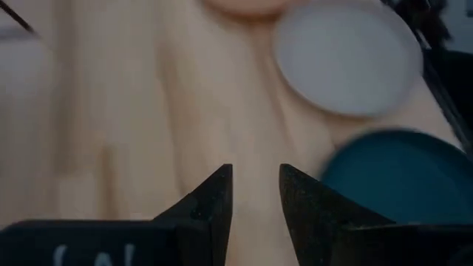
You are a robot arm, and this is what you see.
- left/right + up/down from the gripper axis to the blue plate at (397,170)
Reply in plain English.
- You'd move 17.3 cm to the right and 7.5 cm down.
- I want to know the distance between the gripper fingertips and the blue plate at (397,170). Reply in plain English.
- Looks like 24.0 cm.
